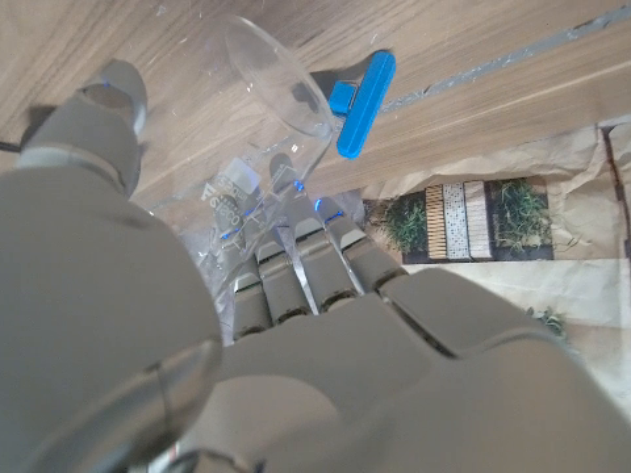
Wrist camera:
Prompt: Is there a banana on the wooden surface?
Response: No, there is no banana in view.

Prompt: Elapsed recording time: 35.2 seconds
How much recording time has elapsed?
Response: The elapsed recording time is 35.2 seconds.

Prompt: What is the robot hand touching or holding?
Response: It is touching a clear, see-through plastic item.

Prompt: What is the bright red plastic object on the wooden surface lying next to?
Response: The plastic object is blue, not red.

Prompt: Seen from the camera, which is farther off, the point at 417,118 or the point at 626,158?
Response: the point at 626,158

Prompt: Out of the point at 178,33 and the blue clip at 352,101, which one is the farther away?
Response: the blue clip at 352,101

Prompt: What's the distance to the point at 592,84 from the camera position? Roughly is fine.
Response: 0.35 m

